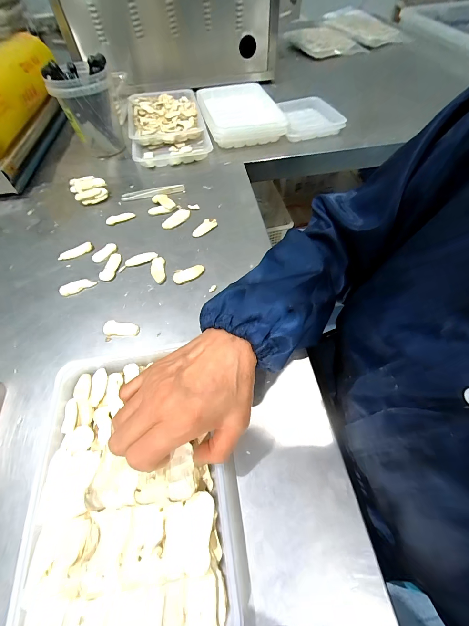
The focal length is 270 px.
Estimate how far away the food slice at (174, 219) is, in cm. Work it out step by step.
Edge pixels: (162, 228), (190, 210)
True size ≈ 5.4 cm
Apparent size = √((190 − 162)² + (228 − 210)²) = 33 px
Depth = focal length × true size / apparent size = 270 × 5.4 / 33 = 44.2 cm
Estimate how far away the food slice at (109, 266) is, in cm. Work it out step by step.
Edge pixels: (119, 253), (102, 281)
True size ≈ 4.9 cm
Apparent size = √((119 − 102)² + (281 − 253)²) = 33 px
Depth = focal length × true size / apparent size = 270 × 4.9 / 33 = 40.1 cm
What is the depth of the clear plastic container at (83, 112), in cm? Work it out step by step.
Edge pixels: (75, 62), (98, 158)
True size ≈ 20.3 cm
Apparent size = √((98 − 75)² + (158 − 62)²) = 99 px
Depth = focal length × true size / apparent size = 270 × 20.3 / 99 = 55.4 cm
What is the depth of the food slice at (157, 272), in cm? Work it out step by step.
Edge pixels: (158, 256), (159, 284)
True size ≈ 4.1 cm
Apparent size = √((159 − 158)² + (284 − 256)²) = 28 px
Depth = focal length × true size / apparent size = 270 × 4.1 / 28 = 39.5 cm
